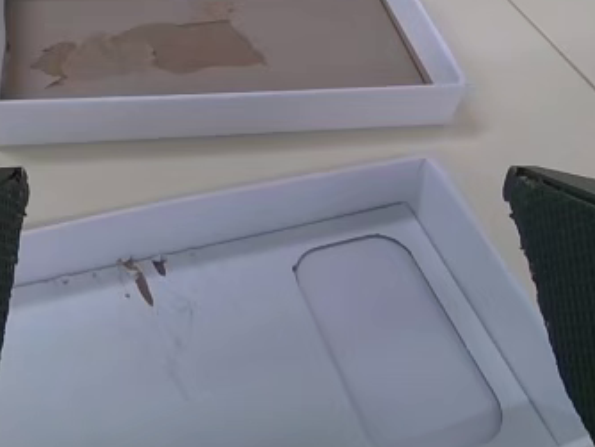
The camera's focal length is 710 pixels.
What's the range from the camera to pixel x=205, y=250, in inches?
8.8 in

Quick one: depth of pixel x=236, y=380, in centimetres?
20.1 cm

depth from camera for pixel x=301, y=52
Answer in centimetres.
29.2 cm

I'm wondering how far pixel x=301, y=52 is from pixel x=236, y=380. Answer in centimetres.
14.8 cm

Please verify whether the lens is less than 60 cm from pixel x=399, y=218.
yes

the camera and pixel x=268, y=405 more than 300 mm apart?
no

